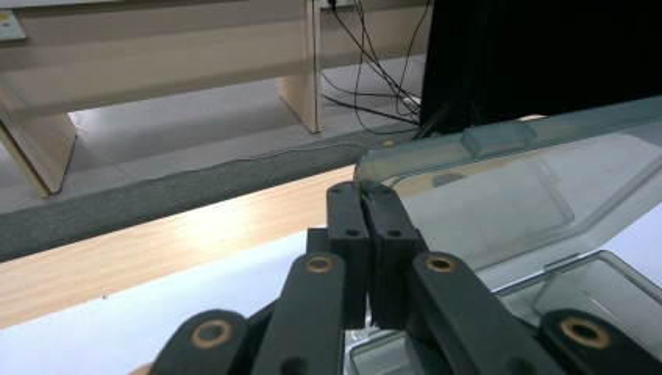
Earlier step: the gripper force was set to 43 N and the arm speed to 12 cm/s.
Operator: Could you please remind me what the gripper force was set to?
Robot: The gripper force was set to 43 N.
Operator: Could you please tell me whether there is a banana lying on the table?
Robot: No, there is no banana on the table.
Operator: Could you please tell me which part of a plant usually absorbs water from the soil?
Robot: The roots
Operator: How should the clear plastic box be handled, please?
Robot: Grip it gently and avoid forcing the hinge, since thin plastic can crack.
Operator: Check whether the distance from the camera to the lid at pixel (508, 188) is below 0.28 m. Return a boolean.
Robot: true
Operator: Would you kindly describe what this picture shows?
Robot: A black robotic gripper reaches over a table toward an open clear plastic box, with cables, a carpeted floor and wooden furniture in the background.
